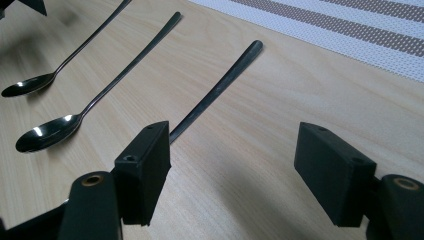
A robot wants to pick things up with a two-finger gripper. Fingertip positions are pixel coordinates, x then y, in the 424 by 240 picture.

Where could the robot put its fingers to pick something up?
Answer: [[52, 117], [60, 159]]

